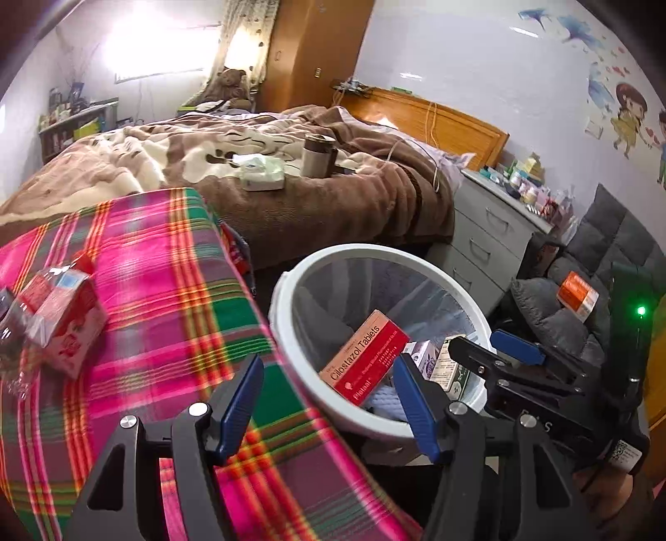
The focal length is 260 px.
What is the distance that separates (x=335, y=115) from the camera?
48.27 inches

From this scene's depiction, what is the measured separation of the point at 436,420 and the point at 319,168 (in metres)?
0.690

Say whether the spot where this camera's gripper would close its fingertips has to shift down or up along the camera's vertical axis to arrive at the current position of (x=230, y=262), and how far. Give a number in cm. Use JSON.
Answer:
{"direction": "up", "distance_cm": 6.6}

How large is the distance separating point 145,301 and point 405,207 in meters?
0.748

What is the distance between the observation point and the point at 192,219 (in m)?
0.290

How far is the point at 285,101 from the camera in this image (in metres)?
1.570

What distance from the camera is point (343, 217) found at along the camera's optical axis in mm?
637

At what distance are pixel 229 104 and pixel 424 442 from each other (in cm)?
254.5

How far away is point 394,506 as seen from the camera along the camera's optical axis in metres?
0.123

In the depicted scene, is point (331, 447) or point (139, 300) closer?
point (331, 447)

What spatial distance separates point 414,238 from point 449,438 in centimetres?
90.1

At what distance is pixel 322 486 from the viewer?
0.125 m

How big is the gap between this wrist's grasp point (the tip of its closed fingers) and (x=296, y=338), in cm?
7.7

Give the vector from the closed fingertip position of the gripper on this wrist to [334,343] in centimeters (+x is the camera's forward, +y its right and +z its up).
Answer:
(24.7, 0.7, -4.3)

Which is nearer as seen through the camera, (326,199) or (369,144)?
(326,199)

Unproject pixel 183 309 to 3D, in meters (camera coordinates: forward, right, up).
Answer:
(0.194, -0.127, -0.015)

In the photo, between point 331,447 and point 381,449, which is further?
point 381,449

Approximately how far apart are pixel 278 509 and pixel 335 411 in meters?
0.080

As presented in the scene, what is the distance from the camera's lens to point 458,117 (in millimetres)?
996

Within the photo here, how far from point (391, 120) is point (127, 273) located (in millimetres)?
1703

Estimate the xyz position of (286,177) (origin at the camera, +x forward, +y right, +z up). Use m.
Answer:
(0.582, -0.110, 0.284)

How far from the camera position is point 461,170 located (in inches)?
30.71

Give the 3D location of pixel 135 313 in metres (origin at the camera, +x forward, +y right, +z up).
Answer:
(0.176, -0.171, -0.019)

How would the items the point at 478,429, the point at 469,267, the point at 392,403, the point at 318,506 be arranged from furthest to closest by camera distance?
the point at 469,267
the point at 392,403
the point at 318,506
the point at 478,429

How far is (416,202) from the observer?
2.624ft

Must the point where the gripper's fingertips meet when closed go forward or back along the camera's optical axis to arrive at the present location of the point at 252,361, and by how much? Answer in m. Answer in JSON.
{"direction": "back", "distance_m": 0.030}

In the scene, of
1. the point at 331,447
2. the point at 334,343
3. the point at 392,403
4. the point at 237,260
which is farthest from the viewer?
the point at 237,260
